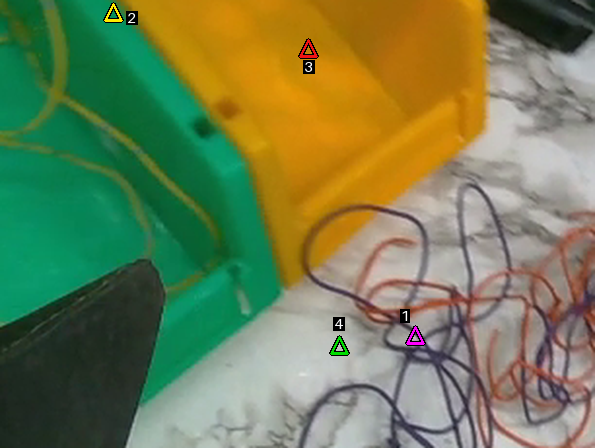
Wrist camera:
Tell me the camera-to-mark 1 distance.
Approximately 32.5 centimeters.
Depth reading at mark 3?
Approximately 35.0 centimeters.
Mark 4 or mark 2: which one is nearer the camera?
Mark 2.
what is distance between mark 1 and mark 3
Approximately 13.8 centimeters.
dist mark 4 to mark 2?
Approximately 15.4 centimeters.
